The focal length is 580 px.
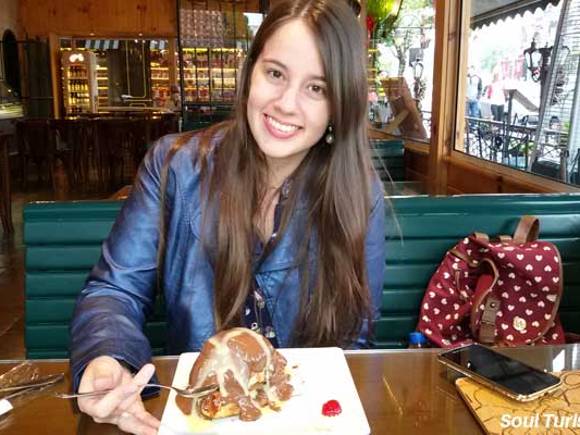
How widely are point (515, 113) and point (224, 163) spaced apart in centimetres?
209

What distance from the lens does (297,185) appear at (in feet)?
4.54

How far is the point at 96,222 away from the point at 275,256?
2.35 ft

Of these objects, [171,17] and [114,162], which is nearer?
[114,162]

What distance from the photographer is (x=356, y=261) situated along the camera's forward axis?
133 cm

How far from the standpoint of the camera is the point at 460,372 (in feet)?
3.19

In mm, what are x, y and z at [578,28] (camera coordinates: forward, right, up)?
(2365, 1174, 768)

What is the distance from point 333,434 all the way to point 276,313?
0.61 m

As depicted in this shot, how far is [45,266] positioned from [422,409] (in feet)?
4.24

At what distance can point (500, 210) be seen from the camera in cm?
196

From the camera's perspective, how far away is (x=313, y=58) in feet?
3.92

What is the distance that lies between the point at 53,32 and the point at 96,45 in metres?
1.20

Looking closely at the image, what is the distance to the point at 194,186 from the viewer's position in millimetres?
1356

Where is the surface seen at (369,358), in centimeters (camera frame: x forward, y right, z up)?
(104, 14, -25)

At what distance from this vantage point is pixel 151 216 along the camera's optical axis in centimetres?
131

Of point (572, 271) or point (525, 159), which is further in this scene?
point (525, 159)

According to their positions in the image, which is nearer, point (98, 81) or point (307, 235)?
point (307, 235)

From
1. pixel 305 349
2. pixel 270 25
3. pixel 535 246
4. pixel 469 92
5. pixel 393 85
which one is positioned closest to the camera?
pixel 305 349

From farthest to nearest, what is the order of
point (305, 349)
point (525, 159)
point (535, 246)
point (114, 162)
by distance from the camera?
point (114, 162) → point (525, 159) → point (535, 246) → point (305, 349)

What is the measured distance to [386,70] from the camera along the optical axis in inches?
202

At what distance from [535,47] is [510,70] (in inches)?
10.6

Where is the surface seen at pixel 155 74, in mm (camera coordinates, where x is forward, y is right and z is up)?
(12840, -2997, 3177)

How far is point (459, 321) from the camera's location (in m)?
1.85
